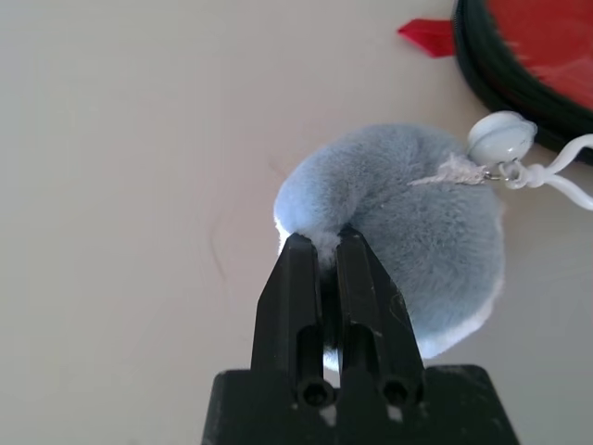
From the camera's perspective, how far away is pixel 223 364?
0.160 metres

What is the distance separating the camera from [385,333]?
79 mm

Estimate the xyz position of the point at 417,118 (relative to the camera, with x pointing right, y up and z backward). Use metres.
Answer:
(0.065, 0.058, -0.199)

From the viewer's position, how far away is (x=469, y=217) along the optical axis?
0.130 meters

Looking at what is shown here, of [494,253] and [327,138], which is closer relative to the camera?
[494,253]

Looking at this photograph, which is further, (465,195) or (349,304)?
(465,195)

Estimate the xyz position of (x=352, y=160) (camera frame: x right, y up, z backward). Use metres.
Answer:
(0.019, 0.023, -0.131)

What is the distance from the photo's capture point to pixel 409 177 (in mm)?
133

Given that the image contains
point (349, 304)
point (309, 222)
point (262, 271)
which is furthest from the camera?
point (262, 271)

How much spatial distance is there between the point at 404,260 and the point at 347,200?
28 mm

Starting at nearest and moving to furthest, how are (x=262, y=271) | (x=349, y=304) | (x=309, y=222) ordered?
(x=349, y=304) < (x=309, y=222) < (x=262, y=271)

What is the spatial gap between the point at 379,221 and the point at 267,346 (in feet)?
0.216

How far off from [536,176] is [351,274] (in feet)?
0.298

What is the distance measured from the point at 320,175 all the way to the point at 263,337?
6.5cm

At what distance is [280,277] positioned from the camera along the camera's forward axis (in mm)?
97

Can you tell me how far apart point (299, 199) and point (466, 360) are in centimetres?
9.5

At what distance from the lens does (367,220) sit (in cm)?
12.7

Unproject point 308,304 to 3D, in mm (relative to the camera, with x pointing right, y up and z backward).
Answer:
(2, -19, -87)

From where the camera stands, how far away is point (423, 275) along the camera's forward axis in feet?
0.401

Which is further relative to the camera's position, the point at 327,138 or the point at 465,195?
the point at 327,138

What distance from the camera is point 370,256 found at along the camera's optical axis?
0.104 m

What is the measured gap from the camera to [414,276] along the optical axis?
12.2cm

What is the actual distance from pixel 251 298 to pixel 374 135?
0.091 meters
